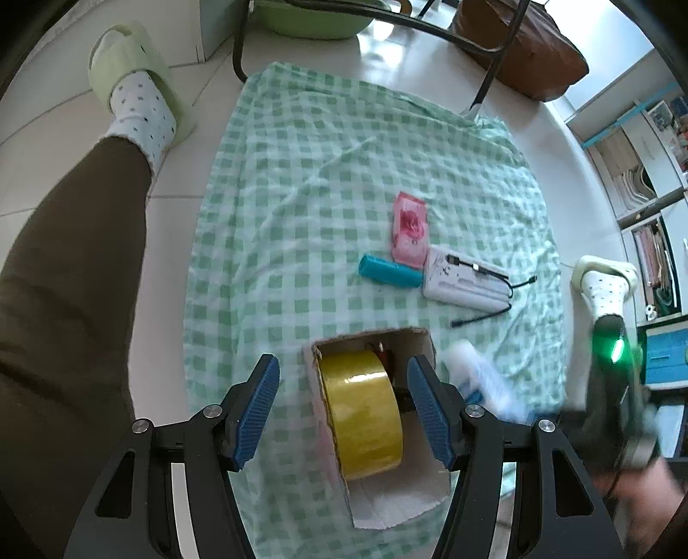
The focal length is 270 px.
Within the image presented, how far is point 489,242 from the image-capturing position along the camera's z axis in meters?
0.352

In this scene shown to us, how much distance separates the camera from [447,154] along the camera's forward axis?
36.5cm

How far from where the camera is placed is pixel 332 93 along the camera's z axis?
328 mm

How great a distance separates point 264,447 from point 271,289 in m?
0.164

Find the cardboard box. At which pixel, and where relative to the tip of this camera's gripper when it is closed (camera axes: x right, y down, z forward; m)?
(387,507), offset (0.038, 0.149, 0.038)

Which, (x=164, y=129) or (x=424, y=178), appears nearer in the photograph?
(x=164, y=129)

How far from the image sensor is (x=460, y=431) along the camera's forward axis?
0.068m

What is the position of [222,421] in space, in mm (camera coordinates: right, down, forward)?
(-38, 41, 70)

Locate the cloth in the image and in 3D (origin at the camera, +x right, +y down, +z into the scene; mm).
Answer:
[344, 150], at (1, -187, 318)

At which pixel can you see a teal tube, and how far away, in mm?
[389,270], 282 mm

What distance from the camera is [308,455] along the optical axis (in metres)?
0.235

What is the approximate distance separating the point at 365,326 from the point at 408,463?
0.487 ft

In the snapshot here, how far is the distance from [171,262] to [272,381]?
8.89 inches

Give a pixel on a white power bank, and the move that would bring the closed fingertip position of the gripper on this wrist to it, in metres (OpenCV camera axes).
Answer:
(466, 280), offset (0.153, -0.049, 0.176)

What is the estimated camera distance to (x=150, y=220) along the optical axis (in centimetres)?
25.0

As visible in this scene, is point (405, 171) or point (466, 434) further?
point (405, 171)

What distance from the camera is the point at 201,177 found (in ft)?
0.903

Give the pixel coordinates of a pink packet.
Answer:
(410,227)

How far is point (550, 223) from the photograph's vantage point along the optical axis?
0.387 meters

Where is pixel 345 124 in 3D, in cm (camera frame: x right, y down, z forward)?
(0.3, -24.1, 32.9)

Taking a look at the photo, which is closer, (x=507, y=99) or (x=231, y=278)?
(x=231, y=278)

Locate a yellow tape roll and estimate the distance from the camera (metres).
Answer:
(363,408), 0.158 metres

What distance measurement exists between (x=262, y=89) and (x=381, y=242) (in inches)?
12.14
